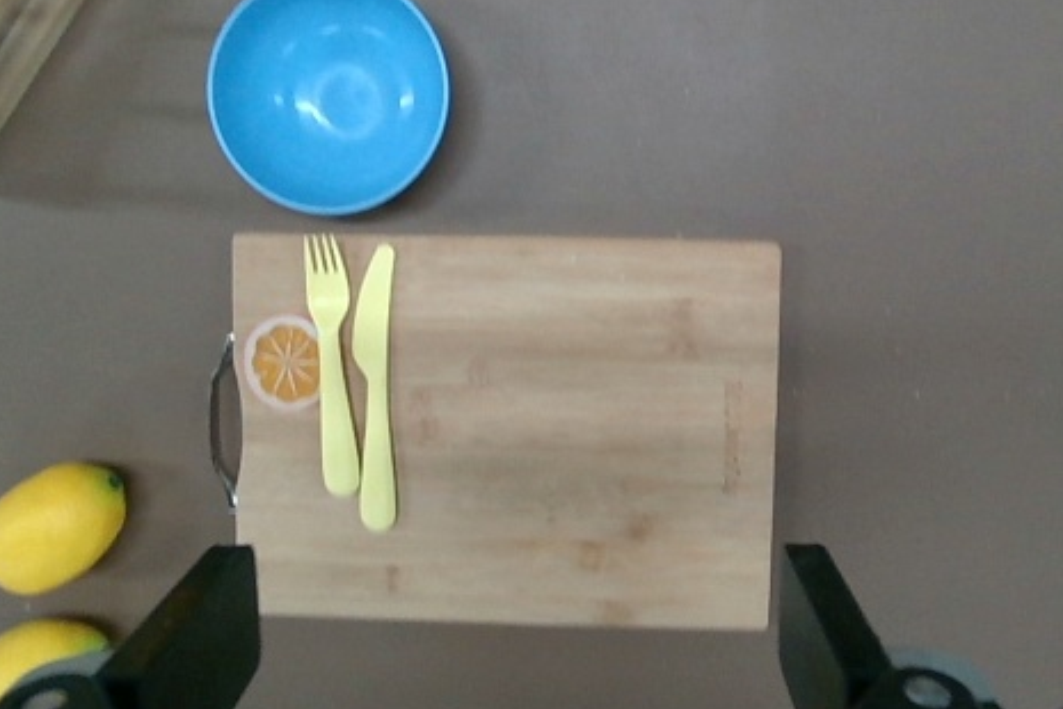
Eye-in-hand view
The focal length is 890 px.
Which would leave less of the scene visible when the robot holds it up to its camera, the orange at (282, 355) or the blue bowl at (328, 69)?
[A] the orange
[B] the blue bowl
-> [B] the blue bowl
Suppose the orange at (282, 355) exactly fills one box and the blue bowl at (328, 69) exactly fills another. Which box holds the orange at (282, 355), the bigger box or the smaller box?
[A] the bigger box
[B] the smaller box
-> [B] the smaller box
Which border of the image, right or left, is nearer to the orange at (282, 355)?
[A] left
[B] right
-> [A] left
If you guide a person facing the camera toward the blue bowl at (328, 69) by clock directions, with 12 straight ahead, is it closer to 3 o'clock or 9 o'clock?
[A] 9 o'clock
[B] 3 o'clock
-> [B] 3 o'clock
